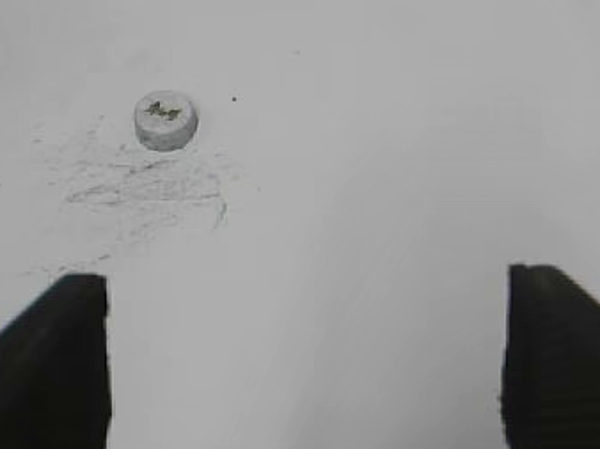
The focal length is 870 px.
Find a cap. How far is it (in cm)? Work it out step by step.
Location: (164, 118)
Endpoints: (134, 121), (197, 121)
Size in pixels = 197 - 134 = 63 px
Actual size ≈ 3.0 cm
Depth = focal length · actual size / size in pixels = 870 · 3.0 / 63 = 41.4 cm
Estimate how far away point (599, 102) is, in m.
0.444
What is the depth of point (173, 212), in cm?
40.3
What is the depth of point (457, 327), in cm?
37.2
